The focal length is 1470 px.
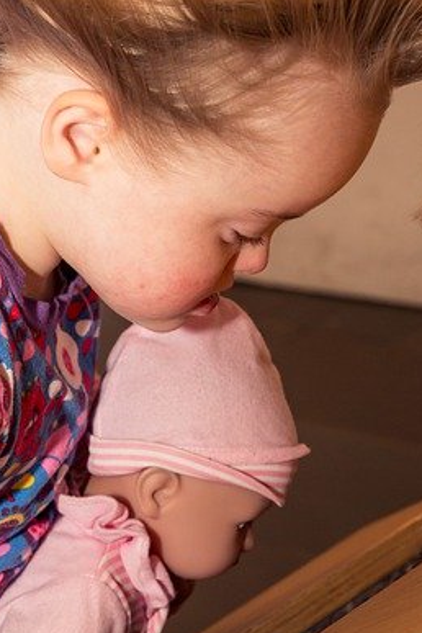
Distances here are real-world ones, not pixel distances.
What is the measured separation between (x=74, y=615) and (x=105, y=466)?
0.43 feet

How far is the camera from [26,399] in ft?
3.10

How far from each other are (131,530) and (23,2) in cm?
40

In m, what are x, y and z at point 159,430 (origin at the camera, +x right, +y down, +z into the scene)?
(-0.04, 0.08, 1.07)

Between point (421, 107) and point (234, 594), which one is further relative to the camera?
point (421, 107)

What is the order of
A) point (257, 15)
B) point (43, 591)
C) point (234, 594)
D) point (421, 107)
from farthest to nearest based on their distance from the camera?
point (421, 107), point (234, 594), point (43, 591), point (257, 15)

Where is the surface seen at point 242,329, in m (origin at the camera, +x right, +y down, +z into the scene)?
(0.02, 0.01, 1.13)

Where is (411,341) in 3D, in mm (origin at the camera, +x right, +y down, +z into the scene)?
(365, 45, 2685)

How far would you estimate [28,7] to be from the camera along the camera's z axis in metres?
0.83

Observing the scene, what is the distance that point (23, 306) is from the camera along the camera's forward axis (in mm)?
933

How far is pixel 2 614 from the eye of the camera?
1.03 m

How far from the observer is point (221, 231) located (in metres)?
0.88

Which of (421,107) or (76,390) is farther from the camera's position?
(421,107)

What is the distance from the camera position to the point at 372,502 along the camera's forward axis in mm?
2034

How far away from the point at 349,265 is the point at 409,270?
0.44ft

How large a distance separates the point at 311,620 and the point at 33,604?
0.19 meters

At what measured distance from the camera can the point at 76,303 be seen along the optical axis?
3.51 ft

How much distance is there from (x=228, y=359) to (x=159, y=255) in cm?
23

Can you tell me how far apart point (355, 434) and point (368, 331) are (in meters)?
0.50

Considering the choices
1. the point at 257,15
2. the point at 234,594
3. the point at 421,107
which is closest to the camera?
the point at 257,15

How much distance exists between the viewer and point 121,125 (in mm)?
840

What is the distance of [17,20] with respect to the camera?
2.76ft

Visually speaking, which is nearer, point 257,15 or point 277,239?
point 257,15
